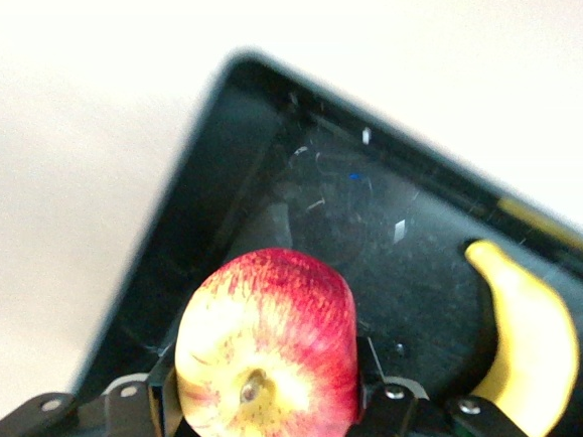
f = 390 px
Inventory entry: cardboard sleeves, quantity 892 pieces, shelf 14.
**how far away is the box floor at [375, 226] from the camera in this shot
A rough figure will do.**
The depth is 253mm.

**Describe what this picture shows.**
A red-and-yellow apple sits between dark gripper fingers above a black container on a pale surface, with a yellow banana at the right.

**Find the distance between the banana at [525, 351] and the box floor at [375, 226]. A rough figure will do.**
Looks like 108mm.

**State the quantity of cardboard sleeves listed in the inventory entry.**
The entry lists 892 pieces.

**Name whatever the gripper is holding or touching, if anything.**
The gripper appears to have a red-and-yellow apple between its fingers.

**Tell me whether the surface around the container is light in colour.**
Yes, the surface around the container is light in colour.

